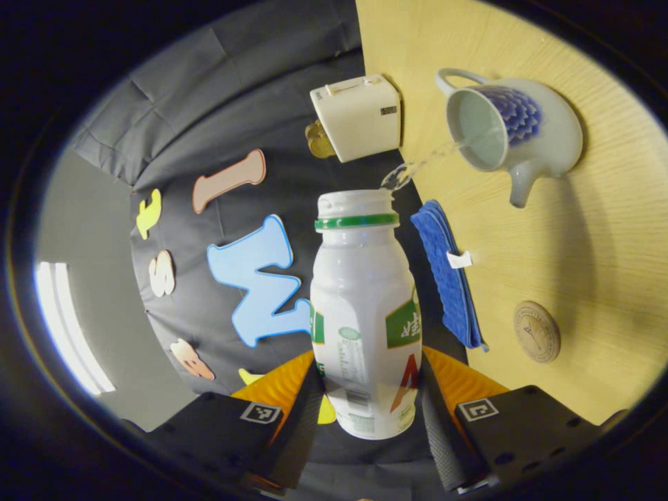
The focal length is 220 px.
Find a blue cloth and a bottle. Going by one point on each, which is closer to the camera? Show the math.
Blue cloth: pixel (428, 220), depth ≈ 45.0 cm
Bottle: pixel (363, 294), depth ≈ 9.0 cm
Compare the depths: 9.0 < 45.0
Closer to the camera: bottle
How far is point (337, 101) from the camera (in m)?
0.316
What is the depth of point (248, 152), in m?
0.535
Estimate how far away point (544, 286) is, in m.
0.180
